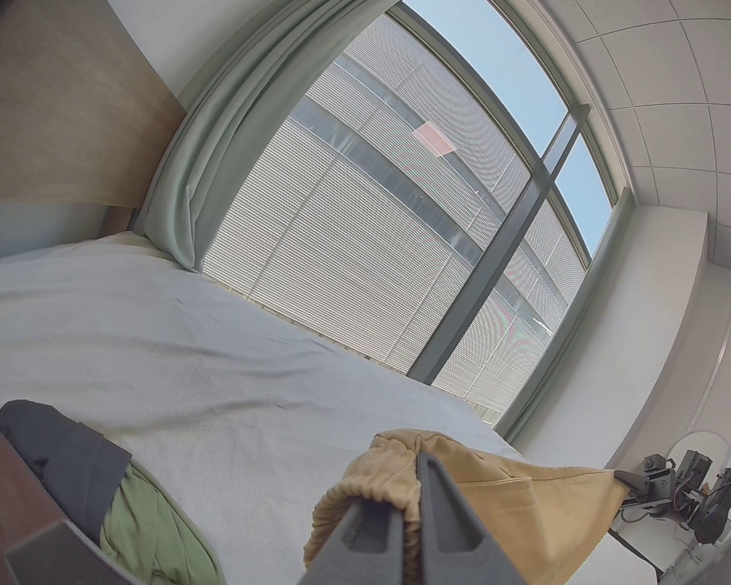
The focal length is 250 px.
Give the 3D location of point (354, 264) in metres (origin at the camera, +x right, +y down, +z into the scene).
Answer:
(-0.053, -0.137, 1.233)

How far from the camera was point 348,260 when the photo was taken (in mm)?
1221

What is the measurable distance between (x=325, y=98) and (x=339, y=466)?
1.348 m

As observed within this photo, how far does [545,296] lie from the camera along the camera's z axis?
1631 mm

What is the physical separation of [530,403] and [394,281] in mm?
1487

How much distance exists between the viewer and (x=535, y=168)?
140.2 centimetres

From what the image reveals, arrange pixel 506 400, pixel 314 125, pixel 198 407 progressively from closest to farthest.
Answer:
1. pixel 198 407
2. pixel 314 125
3. pixel 506 400

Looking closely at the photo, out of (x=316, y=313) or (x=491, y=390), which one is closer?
(x=316, y=313)

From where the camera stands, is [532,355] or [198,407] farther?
[532,355]

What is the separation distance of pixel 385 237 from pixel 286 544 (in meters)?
1.200

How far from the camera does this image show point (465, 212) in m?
1.358

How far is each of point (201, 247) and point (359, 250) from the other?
679 mm

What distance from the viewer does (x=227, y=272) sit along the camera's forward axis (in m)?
1.064

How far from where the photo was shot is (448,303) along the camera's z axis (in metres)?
1.450

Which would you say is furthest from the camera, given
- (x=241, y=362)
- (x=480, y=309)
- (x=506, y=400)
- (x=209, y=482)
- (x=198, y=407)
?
(x=506, y=400)

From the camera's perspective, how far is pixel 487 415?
163.7 centimetres

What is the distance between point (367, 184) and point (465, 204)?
0.585 meters

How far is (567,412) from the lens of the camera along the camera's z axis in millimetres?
1386

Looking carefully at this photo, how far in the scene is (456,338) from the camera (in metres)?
1.357

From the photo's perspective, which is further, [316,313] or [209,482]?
[316,313]

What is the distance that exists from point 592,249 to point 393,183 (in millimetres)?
2004

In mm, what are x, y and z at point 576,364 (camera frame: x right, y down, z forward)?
(1646, 530, 1503)

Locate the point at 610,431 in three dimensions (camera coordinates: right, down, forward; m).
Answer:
(1.692, 0.934, 1.077)
